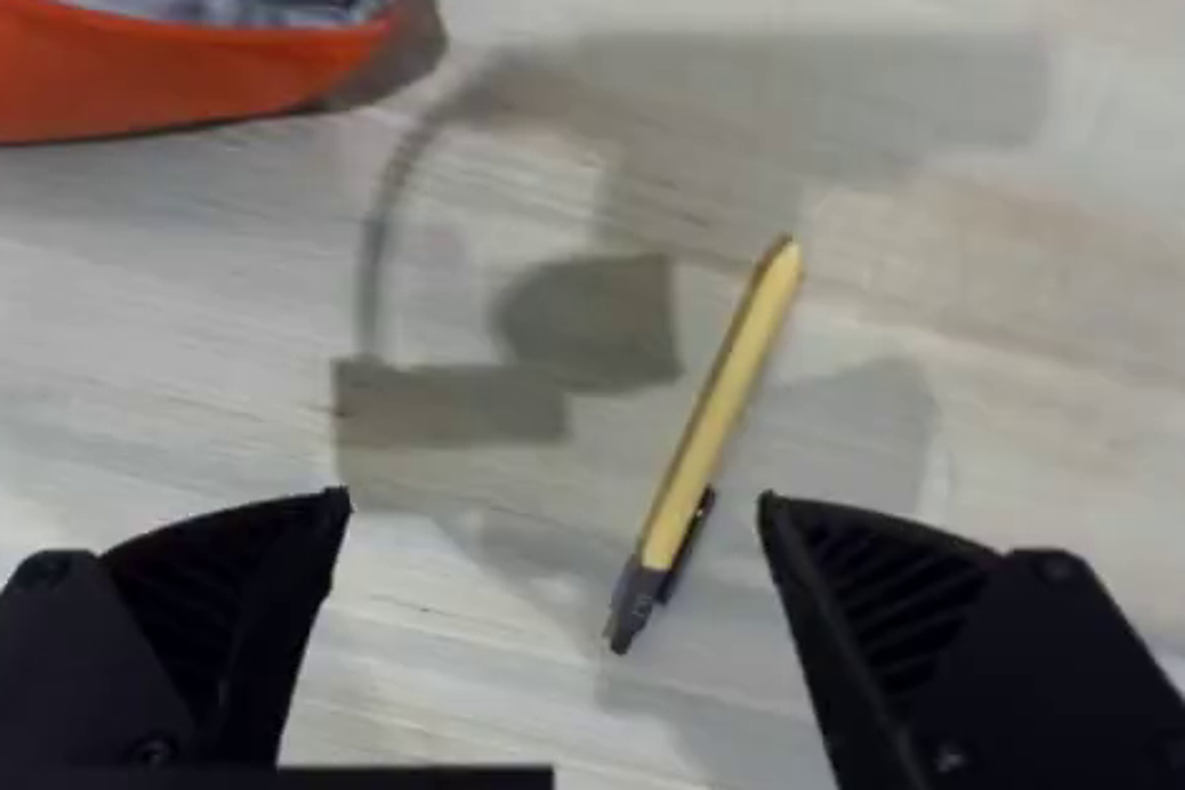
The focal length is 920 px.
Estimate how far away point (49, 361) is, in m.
0.295
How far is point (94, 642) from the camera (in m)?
0.125
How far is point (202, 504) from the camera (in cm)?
30.9
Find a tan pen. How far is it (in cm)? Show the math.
Position in the image: (685, 496)
Edge pixels: (617, 652), (795, 244)
Apparent size = √((795 - 617)² + (652 - 244)²) = 445 px
Physical size ≈ 14.6 cm
Depth = focal length × physical size / apparent size = 920 × 14.6 / 445 = 30.2 cm
